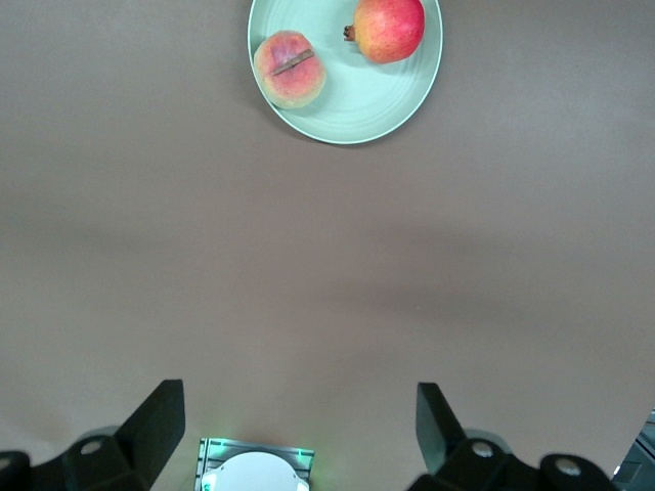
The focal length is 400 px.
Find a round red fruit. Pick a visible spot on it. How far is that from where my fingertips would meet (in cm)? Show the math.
Where the fingertips would meet: at (304, 391), depth ≈ 16.4 cm
Round red fruit: at (389, 28), depth ≈ 40.7 cm
Forward = object depth - fingertip depth = 40.7 - 16.4 = 24.3 cm
Right of the fingertips ≈ 7.2 cm
Down from the fingertips ≈ -28.7 cm
Straight-line distance = √(forward² + right² + down²) = √(24.3² + 7.2² + (-28.7)²) = 38.3 cm
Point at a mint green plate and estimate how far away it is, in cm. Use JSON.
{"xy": [348, 102], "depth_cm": 49.4}
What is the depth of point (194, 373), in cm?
61.9
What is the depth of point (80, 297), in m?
0.568
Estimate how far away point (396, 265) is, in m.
0.572
